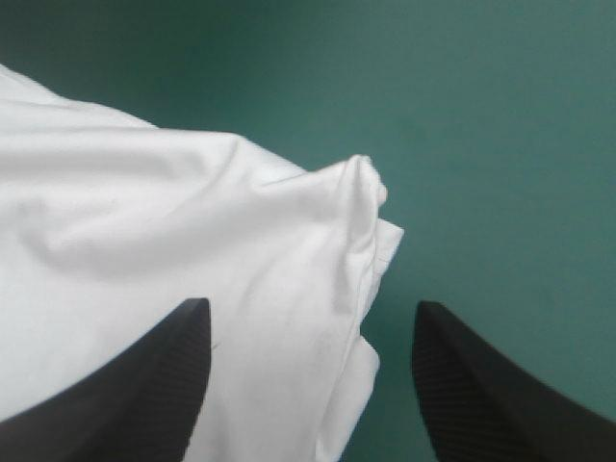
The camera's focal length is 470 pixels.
Where along the depth axis is the T-shirt at (x=144, y=211), counting from the camera (centimetres)? Leave out the unit.
=> 22.1
How distant is the spot at (x=594, y=258) from the T-shirt at (x=144, y=211) (centimetres)? Leave out the unit.
=> 20.1
What's the distance to the spot at (x=594, y=258) from the camera position (centimetres)? Leave out the unit.
=> 20.7
Is the spot at (x=486, y=413) or the spot at (x=173, y=166) the nearer one?
=> spot at (x=486, y=413)
what depth is the spot at (x=166, y=80) at
In centimetres, please. Leave out the unit.
=> 23.4
